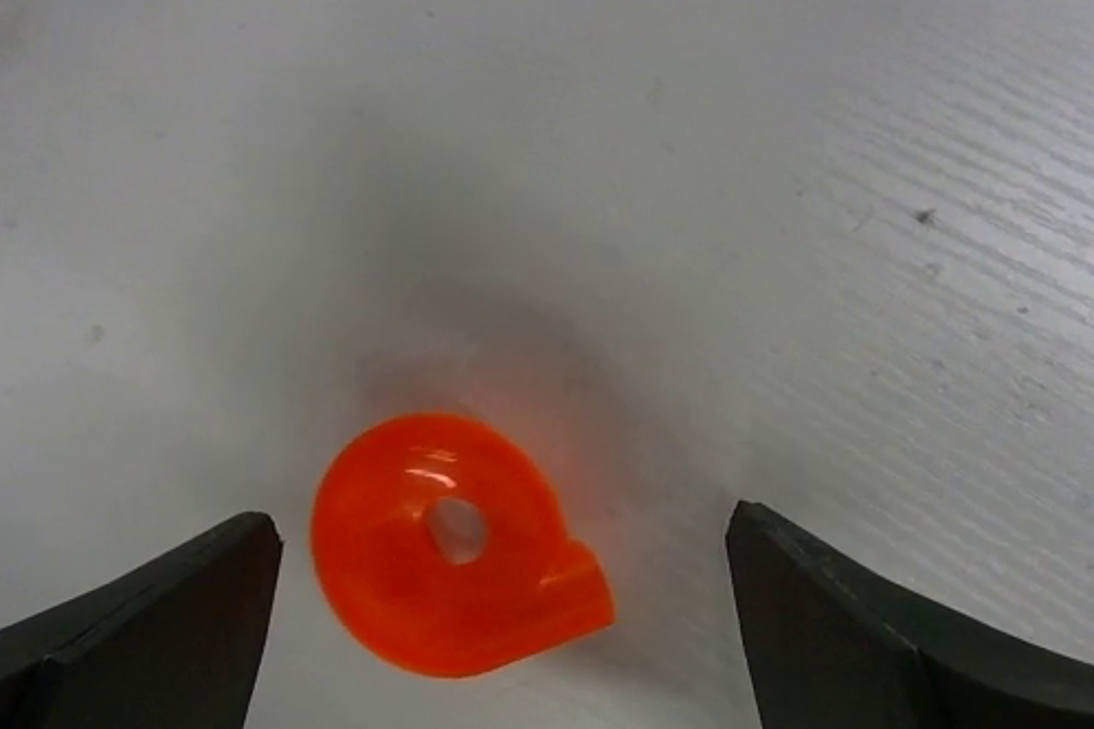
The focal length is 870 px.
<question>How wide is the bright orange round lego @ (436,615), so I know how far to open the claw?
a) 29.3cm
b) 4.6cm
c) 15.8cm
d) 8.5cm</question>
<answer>b</answer>
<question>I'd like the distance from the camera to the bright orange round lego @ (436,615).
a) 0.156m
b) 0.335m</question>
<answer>a</answer>
